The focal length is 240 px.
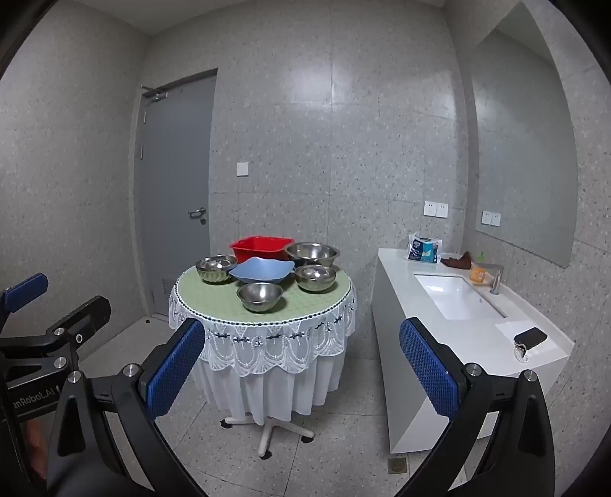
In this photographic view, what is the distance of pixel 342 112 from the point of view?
4.245 ft

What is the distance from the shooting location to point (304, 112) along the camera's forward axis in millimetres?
1332

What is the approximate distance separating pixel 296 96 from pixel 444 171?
1090 mm

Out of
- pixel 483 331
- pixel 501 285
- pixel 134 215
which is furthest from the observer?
pixel 134 215

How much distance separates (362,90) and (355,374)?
194.3cm

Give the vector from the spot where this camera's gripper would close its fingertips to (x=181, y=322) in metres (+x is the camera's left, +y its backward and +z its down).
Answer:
(0.343, -0.461, 0.167)

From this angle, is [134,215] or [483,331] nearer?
[483,331]

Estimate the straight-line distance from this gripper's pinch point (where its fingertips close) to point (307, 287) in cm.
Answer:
56.5

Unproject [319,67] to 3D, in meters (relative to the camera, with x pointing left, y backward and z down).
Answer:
(-0.129, -1.242, -1.250)

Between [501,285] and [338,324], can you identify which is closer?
[338,324]

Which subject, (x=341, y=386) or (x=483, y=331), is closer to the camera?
(x=483, y=331)

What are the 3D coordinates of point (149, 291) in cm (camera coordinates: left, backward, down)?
(152.6, -200.0, 40.5)

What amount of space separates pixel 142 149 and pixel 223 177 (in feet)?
3.336

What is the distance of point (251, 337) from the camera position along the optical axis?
533mm

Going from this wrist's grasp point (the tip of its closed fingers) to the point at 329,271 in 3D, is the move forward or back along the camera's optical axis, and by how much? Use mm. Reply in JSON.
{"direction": "forward", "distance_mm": 601}

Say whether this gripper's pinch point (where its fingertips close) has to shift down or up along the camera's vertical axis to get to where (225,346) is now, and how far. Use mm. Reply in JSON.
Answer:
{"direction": "down", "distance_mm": 206}

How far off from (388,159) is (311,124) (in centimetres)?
53.8

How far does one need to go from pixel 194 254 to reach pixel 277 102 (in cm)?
131.0

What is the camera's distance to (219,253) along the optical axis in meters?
1.654

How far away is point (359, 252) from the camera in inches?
57.69

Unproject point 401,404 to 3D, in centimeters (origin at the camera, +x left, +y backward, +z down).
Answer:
(-30.6, -55.7, 46.5)

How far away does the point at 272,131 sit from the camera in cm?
139.4

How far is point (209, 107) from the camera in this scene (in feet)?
4.753

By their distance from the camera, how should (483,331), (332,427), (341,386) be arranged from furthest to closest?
1. (341,386)
2. (332,427)
3. (483,331)

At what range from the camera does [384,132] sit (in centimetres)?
127.5

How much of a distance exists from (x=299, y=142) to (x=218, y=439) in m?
1.817

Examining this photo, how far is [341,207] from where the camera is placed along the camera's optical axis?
56.19 inches
